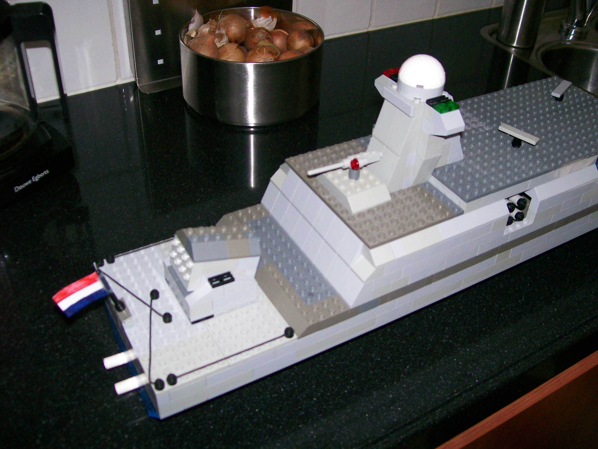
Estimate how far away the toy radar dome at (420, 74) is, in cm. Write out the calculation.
Edge pixels: (397, 78), (445, 78)
Real span ≈ 3.2 cm
Apparent span = 445 − 397 = 48 px
Focal length ≈ 620 px
Depth = focal length × real span / apparent span = 620 × 3.2 / 48 = 41.3 cm
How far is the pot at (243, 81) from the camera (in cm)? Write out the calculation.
Edge pixels: (181, 67), (321, 67)
Real span ≈ 15.5 cm
Apparent span = 321 − 181 = 140 px
Depth = focal length × real span / apparent span = 620 × 15.5 / 140 = 68.6 cm
